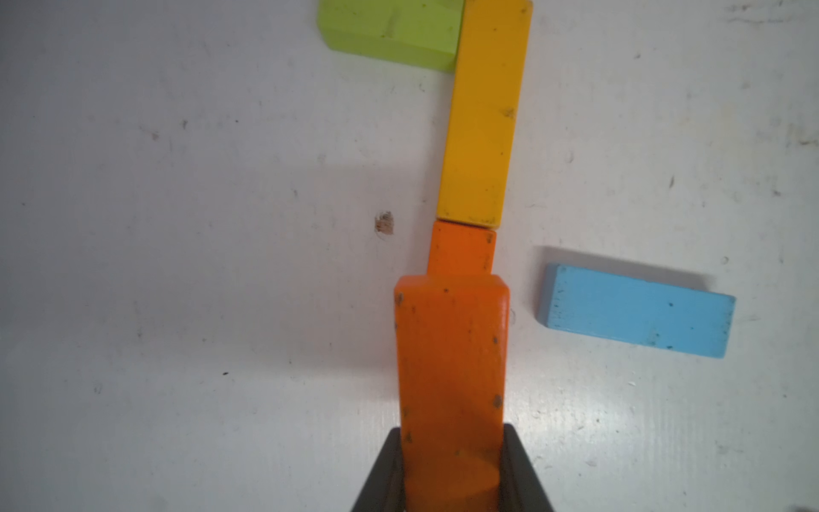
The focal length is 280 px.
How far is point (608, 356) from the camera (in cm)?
14.5
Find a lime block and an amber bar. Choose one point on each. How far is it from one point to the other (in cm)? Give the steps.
Lime block: at (390, 33), depth ≈ 12.2 cm
Amber bar: at (483, 110), depth ≈ 12.2 cm
Offset across the image ≈ 5.0 cm
Depth offset = 12.2 − 12.2 = 0.0 cm
Total distance = √(offset across the image² + depth offset²) = √(5.0² + 0.0²) = 5.0 cm
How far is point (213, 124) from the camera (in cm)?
13.7
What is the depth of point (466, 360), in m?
0.069
